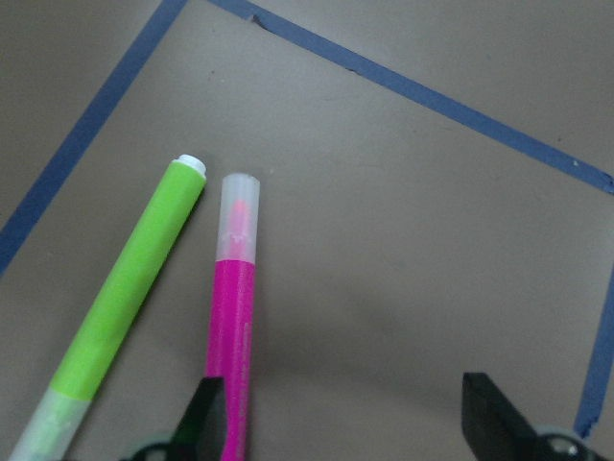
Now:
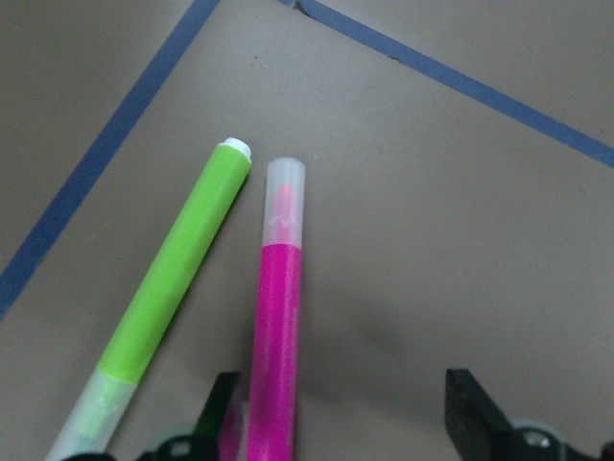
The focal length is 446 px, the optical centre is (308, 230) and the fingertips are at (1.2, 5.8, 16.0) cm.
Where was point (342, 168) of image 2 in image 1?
[299, 181]
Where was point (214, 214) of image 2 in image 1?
[168, 230]
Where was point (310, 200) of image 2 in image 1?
[266, 213]
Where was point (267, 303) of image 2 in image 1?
[219, 317]
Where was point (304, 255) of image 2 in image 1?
[259, 268]
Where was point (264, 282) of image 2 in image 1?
[217, 297]
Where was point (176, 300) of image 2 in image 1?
[128, 317]
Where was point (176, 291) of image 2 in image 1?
[127, 310]
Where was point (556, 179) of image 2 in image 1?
[514, 187]
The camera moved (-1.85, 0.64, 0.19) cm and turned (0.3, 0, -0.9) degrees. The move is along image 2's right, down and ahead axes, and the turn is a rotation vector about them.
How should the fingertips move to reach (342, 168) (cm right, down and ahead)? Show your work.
In image 1: (299, 181)
Lens distortion: small
Without the rotation = (299, 181) rotated by (-0.3, 0, 0.9) degrees = (300, 183)
Parallax in x = 300 - 342 = -42 px
Pixels from centre = 300 - 308 = -8 px
Depth = (focal length × move right - pixels from centre × move ahead) / parallax = (446 × (-1.85) - (-8) × 0.19) / (-42) = (-825.1 - (-1.52)) / (-42) = -823.58 / (-42) = 19.6 cm
Right of the camera = (x - centre x) × depth / focal length = (342 - 308) × 19.6 / 446 = 1.5 cm
Down from the camera = (y - centre y) × depth / focal length = (168 - 230) × 19.6 / 446 = -2.7 cm
Offset = (right, down, depth) - fingertips = (1.5, -2.7, 19.6) - (1.2, 5.8, 16.0) = (0.3, -8.5, 3.6) cm
Between the fingers? no
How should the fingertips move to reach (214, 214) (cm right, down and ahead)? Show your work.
In image 1: (168, 230)
Lens distortion: small
Without the rotation = (168, 230) rotated by (-0.3, 0, 0.9) degrees = (168, 230)
Parallax in x = 168 - 214 = -46 px
Pixels from centre = 168 - 308 = -140 px
Depth = (focal length × move right - pixels from centre × move ahead) / parallax = (446 × (-1.85) - (-140) × 0.19) / (-46) = (-825.1 - (-26.6)) / (-46) = -798.5 / (-46) = 17.4 cm
Right of the camera = (x - centre x) × depth / focal length = (214 - 308) × 17.4 / 446 = -3.7 cm
Down from the camera = (y - centre y) × depth / focal length = (214 - 230) × 17.4 / 446 = -0.6 cm
Offset = (right, down, depth) - fingertips = (-3.7, -0.6, 17.4) - (1.2, 5.8, 16.0) = (-4.9, -6.4, 1.4) cm
Between the fingers? no
